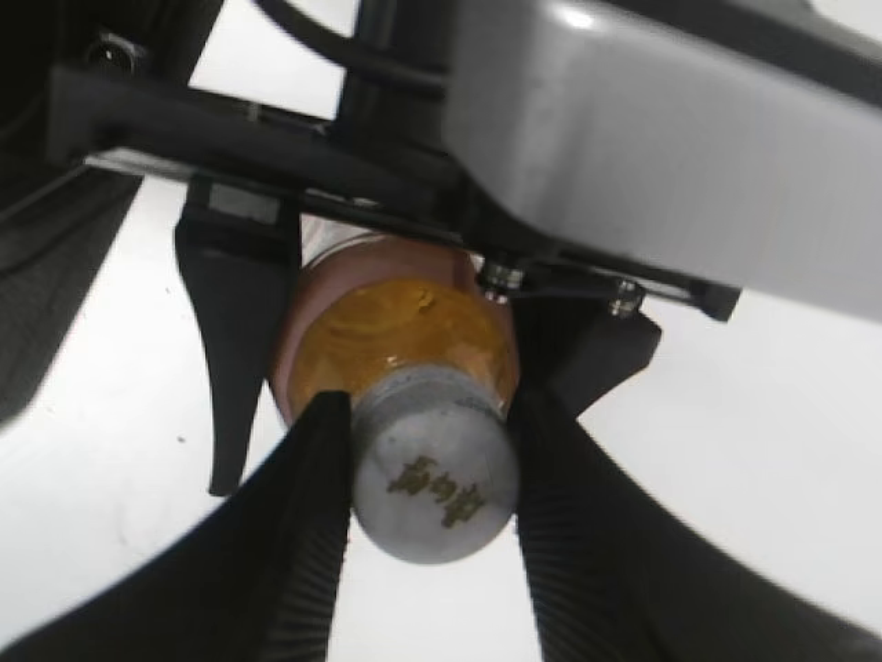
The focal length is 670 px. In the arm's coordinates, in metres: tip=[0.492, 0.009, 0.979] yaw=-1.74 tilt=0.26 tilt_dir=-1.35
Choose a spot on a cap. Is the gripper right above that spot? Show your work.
Cap: at (434, 476)
Going straight down, the gripper lands at: (437, 448)
Offset right in the image ≈ -0.004 m
Offset up in the image ≈ 0.003 m
Image right, in the arm's axes = (cos(yaw), sin(yaw)) = (cos(-1.74), sin(-1.74)) = (-0.168, -0.986)
Image up, in the arm's axes = (-sin(yaw), cos(yaw)) = (0.986, -0.168)
Move = offset right * image right + offset up * image up = -0.004 * (-0.168, -0.986) + 0.003 * (0.986, -0.168) = (0.004, 0.003) m
New position = tip + move = (0.492, 0.009) + (0.004, 0.003) = (0.496, 0.012) m
Length of the move = sqrt(0.004^2 + 0.003^2) = 0.005 m
Lined up (within 0.02 m)? 0.005 < 0.02, so yes
